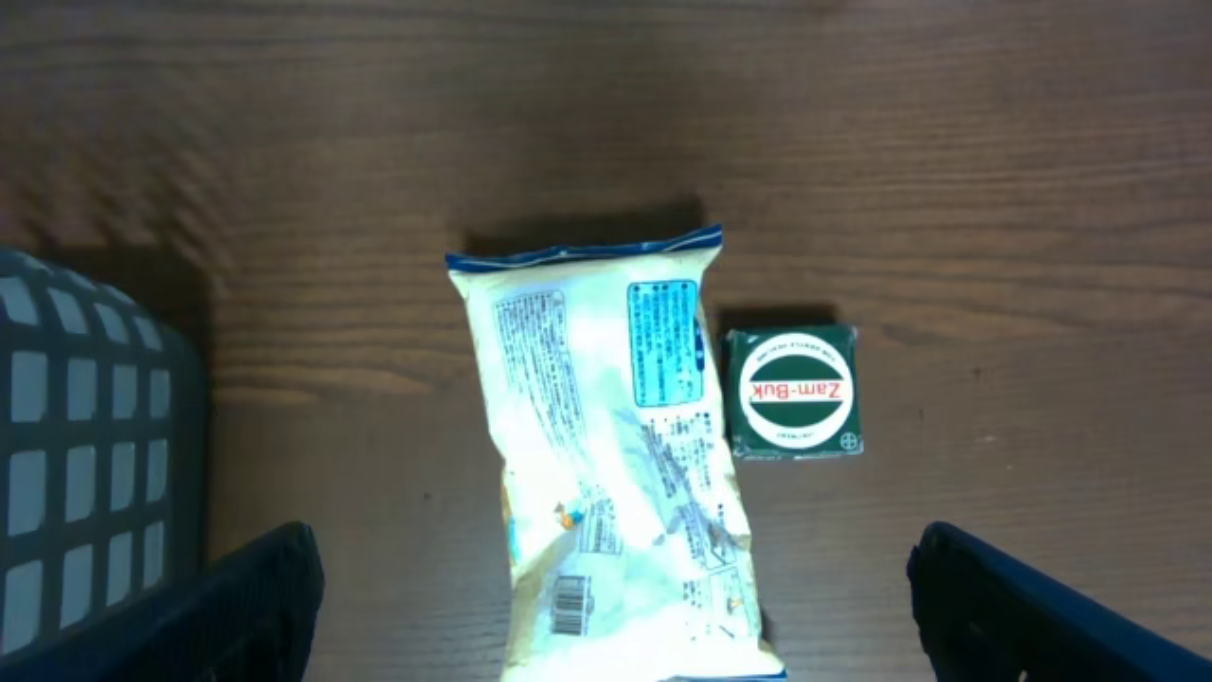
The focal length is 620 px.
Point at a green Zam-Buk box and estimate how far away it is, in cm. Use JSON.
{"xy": [792, 379], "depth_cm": 29.8}
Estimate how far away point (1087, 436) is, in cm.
31.8
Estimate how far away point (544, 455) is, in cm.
28.3
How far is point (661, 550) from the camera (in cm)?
27.1
